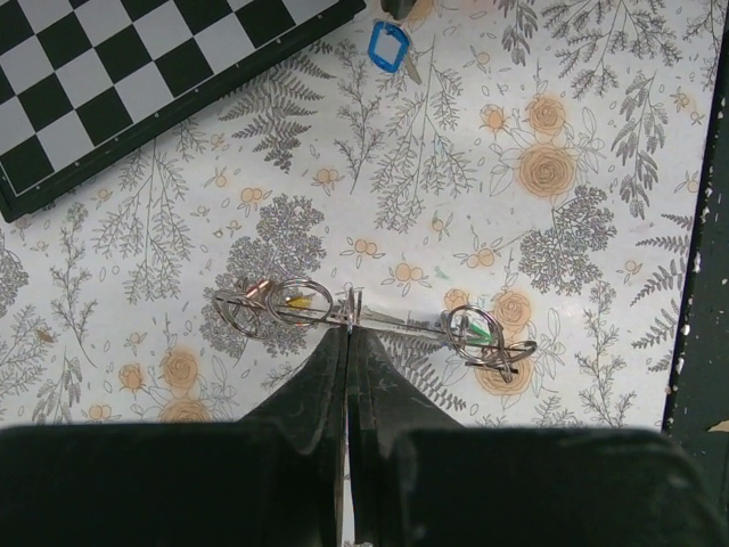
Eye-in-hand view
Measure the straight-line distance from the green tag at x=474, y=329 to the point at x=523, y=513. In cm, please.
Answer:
33.1
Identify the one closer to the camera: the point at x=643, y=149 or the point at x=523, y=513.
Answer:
point at x=523, y=513
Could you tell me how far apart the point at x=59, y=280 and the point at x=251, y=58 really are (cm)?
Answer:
22.8
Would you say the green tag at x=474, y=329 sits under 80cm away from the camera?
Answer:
yep
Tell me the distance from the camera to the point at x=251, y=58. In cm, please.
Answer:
36.3
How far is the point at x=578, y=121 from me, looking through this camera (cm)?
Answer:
36.0
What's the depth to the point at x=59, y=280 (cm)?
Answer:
38.1
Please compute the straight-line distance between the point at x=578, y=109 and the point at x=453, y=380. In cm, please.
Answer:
21.8
